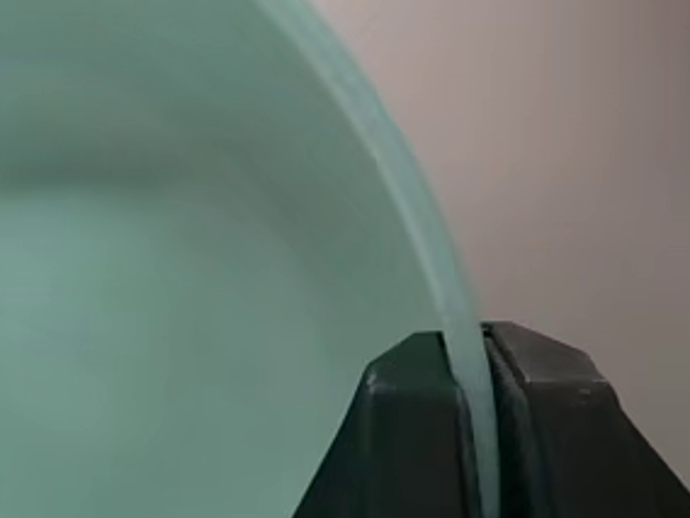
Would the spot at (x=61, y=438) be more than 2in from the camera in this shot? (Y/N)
Y

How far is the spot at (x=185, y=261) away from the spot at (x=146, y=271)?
6mm

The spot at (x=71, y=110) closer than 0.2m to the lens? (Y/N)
Y

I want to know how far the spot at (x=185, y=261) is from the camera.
119mm

